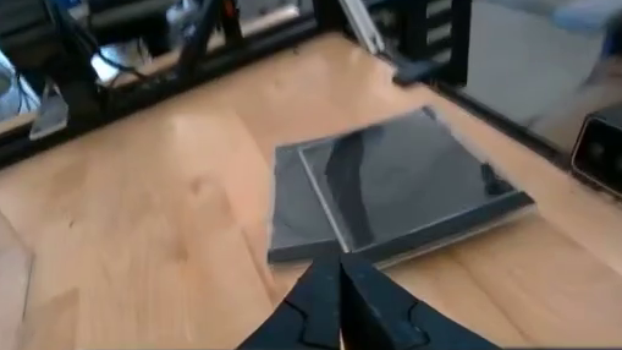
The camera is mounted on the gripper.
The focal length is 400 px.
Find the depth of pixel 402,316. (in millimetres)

68

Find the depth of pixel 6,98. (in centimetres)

236.8

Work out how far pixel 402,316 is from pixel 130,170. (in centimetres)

41.6

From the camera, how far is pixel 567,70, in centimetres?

161.3

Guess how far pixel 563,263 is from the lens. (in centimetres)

23.7

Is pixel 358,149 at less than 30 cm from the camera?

No.

